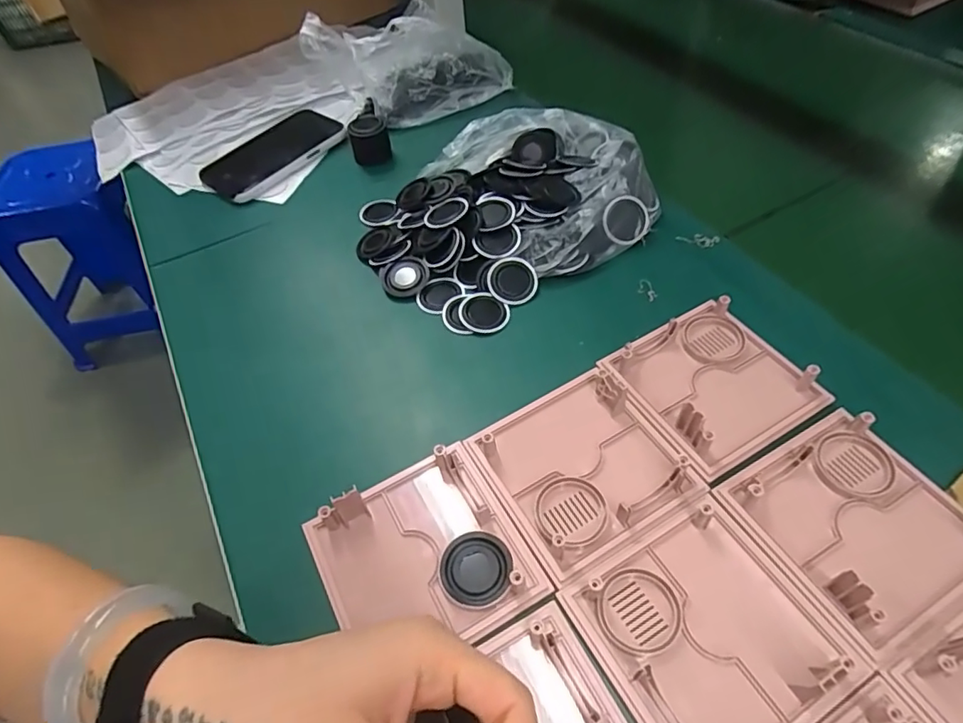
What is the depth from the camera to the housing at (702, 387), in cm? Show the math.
Edge pixels: (683, 450), (816, 364)
Actual size across the line of sight ~ 10.4 cm
Size in the image = sqrt((816 - 683)**2 + (450 - 364)**2) = 158 px
Focal length ~ 550 px
Distance from the camera = focal length * actual size / size in the image = 550 * 10.4 / 158 = 36.2 cm
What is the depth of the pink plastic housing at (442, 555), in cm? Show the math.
Edge pixels: (334, 615), (508, 515)
Actual size across the line of sight ~ 11.1 cm
Size in the image = sqrt((508 - 334)**2 + (615 - 515)**2) = 201 px
Distance from the camera = focal length * actual size / size in the image = 550 * 11.1 / 201 = 30.4 cm
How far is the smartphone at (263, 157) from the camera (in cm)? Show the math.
Edge pixels: (214, 192), (336, 120)
Actual size across the line of sight ~ 15.2 cm
Size in the image = sqrt((336 - 214)**2 + (192 - 120)**2) = 142 px
Distance from the camera = focal length * actual size / size in the image = 550 * 15.2 / 142 = 58.9 cm
